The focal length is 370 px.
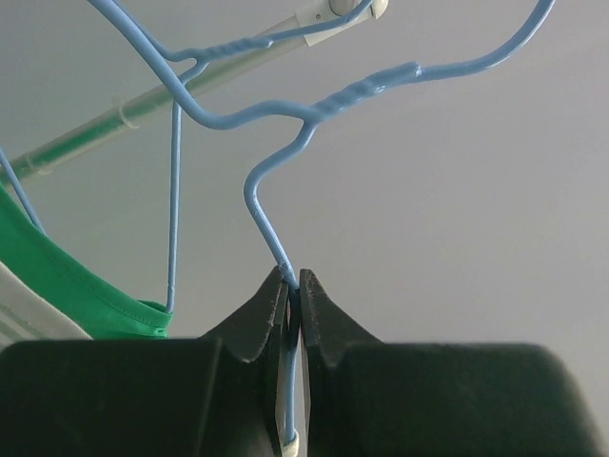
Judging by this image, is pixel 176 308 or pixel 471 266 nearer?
pixel 471 266

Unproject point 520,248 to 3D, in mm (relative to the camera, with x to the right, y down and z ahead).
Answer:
(301, 21, 497)

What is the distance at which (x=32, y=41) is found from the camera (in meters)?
0.386

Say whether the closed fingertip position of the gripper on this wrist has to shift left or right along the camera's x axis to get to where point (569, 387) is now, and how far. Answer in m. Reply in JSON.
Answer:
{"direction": "right", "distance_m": 0.025}

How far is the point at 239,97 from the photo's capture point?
1.362ft

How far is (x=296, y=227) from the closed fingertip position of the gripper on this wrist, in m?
0.342

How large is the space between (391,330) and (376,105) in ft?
1.093

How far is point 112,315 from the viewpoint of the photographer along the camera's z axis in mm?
214

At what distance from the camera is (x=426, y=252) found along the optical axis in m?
0.504

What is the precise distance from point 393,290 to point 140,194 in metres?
0.366

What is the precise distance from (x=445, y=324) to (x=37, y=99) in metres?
0.608

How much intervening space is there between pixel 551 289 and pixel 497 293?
76mm

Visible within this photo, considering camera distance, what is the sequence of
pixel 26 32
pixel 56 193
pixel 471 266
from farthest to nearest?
pixel 471 266 > pixel 56 193 > pixel 26 32

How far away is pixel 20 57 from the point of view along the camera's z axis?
0.394 m

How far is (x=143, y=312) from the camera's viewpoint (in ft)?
0.712

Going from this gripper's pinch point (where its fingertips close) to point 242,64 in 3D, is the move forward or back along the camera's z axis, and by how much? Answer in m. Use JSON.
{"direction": "forward", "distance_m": 0.127}

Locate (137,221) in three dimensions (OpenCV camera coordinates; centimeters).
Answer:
(-20.8, -1.4, 48.4)

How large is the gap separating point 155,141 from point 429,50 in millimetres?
321

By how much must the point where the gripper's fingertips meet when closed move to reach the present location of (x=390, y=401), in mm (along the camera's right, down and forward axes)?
(10, -3, -117)

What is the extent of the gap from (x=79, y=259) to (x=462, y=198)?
515mm

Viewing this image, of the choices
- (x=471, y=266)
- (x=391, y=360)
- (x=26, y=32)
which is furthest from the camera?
(x=471, y=266)

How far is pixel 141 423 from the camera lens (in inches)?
1.18

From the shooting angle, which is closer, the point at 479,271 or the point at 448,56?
the point at 448,56

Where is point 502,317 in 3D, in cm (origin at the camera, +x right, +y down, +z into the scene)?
(30.8, 12.8, 55.3)

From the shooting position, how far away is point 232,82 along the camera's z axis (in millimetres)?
409

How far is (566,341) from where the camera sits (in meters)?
0.571

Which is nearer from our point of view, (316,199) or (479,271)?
(316,199)
